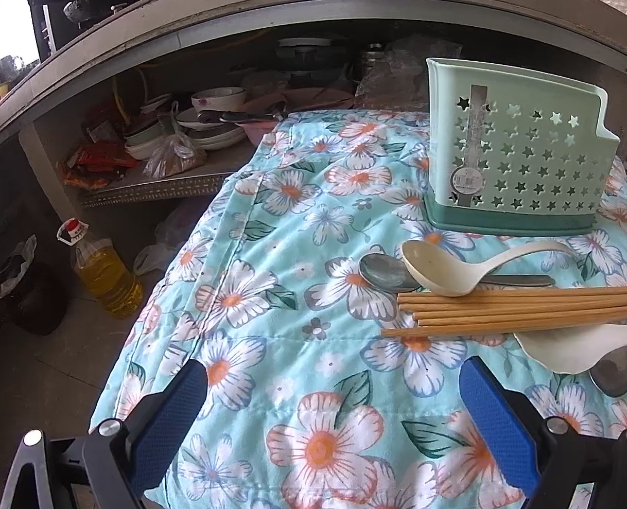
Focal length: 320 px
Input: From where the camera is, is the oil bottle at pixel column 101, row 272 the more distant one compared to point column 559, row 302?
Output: yes
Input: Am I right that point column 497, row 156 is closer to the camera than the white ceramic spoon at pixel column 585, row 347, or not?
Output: no
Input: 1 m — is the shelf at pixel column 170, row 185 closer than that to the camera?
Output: yes
